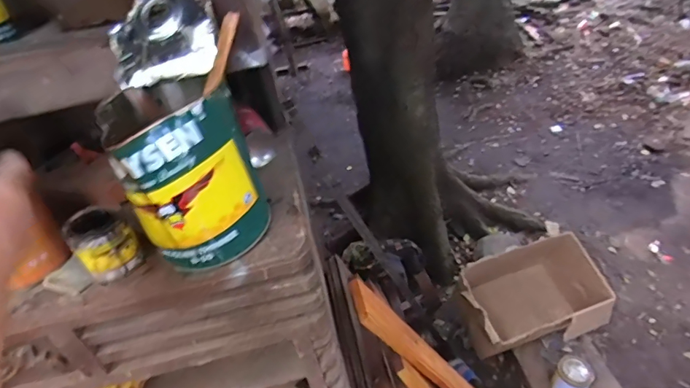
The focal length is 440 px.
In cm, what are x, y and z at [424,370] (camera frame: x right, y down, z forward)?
(18.5, 40.9, 101.4)

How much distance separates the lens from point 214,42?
542mm

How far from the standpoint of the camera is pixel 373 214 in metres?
1.867

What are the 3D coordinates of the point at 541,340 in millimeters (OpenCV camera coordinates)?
(728, 545, 1625)

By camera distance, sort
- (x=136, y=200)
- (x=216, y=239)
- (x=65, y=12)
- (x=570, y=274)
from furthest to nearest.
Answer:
(x=570, y=274)
(x=65, y=12)
(x=216, y=239)
(x=136, y=200)

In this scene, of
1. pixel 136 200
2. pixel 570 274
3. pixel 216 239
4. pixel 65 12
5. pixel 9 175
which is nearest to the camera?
pixel 9 175

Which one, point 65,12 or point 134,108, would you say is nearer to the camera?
point 134,108

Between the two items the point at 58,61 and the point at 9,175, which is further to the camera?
the point at 58,61

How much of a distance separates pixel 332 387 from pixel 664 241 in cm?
201.1

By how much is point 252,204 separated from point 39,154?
59.2 cm

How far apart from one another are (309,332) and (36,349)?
14.42 inches

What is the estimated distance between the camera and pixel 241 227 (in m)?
0.558

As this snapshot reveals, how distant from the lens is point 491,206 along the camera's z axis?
2.127 m

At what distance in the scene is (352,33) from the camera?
1539mm

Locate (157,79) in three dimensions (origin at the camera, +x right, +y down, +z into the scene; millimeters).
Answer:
(-236, -144, 551)

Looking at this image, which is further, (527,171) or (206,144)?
(527,171)

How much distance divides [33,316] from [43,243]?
98mm

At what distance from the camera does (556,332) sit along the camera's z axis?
1.601m

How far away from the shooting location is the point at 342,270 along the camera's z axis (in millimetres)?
1223

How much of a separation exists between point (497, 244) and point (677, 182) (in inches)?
46.14

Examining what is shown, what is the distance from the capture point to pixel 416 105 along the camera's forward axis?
1560mm

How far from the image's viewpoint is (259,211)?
58.4cm

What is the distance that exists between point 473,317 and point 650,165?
1.605m
